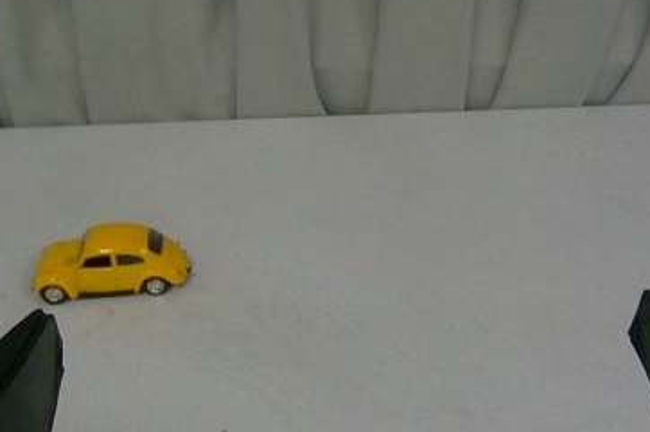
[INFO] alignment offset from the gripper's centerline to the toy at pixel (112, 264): left by 10.3 cm; down by 21.9 cm
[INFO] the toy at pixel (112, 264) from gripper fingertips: 37.4 cm
